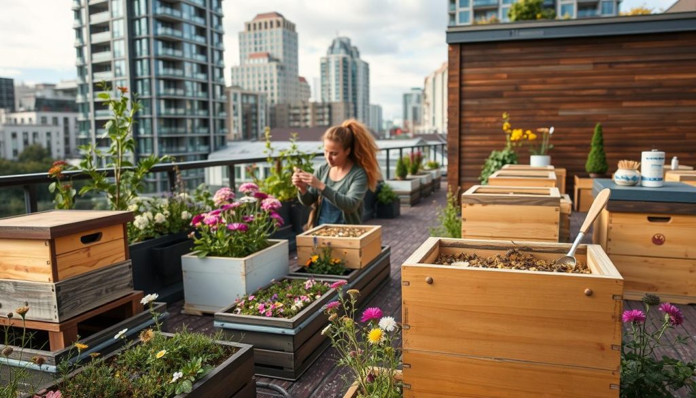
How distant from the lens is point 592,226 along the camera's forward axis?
464 centimetres

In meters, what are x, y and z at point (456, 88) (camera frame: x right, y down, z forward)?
(1.59, -1.63, 7.56)

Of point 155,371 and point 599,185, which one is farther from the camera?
point 599,185

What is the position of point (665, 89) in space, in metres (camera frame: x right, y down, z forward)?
(4.28, -1.47, 6.93)

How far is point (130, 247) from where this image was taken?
3293 millimetres

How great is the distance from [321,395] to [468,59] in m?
6.26

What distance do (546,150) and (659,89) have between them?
1661mm

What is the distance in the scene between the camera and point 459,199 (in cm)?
780

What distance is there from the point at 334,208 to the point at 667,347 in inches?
98.0

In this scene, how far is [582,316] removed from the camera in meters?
1.38

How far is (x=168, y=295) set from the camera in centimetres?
352

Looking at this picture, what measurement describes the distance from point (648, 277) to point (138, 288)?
11.2 ft

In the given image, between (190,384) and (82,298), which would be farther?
(82,298)

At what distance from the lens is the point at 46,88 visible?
72375mm

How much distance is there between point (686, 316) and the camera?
127 inches

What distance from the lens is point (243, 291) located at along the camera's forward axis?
10.2 feet

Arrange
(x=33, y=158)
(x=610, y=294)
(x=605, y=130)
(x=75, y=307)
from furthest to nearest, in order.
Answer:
(x=33, y=158) → (x=605, y=130) → (x=75, y=307) → (x=610, y=294)

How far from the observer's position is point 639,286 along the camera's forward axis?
3520 mm

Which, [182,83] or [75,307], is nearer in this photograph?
[75,307]

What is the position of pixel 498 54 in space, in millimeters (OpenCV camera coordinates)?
(2155, -2063, 7367)

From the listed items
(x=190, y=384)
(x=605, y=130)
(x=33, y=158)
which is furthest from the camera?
(x=33, y=158)

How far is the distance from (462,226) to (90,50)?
206 feet

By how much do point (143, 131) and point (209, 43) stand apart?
1321 cm
